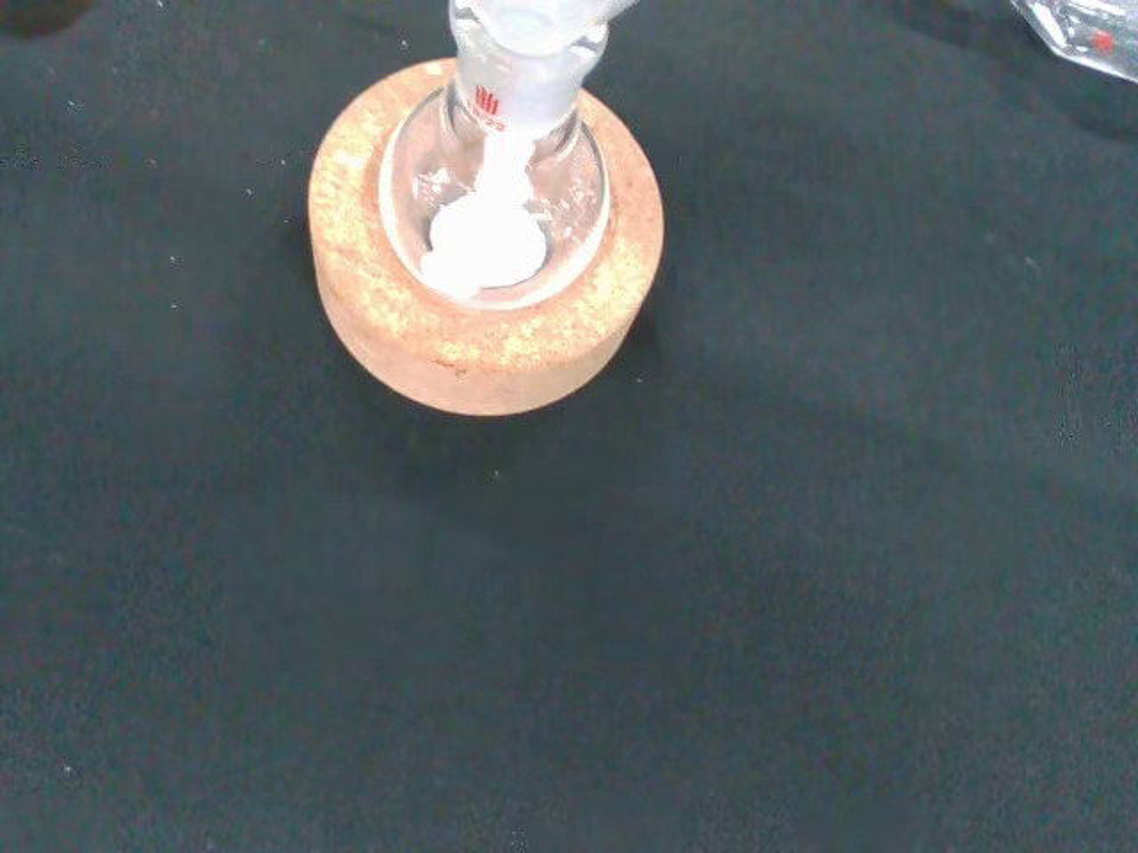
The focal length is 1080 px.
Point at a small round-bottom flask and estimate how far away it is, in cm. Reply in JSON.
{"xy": [507, 107], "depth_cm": 19.4}
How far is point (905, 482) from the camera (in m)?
0.271
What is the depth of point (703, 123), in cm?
29.4
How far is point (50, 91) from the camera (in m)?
0.263
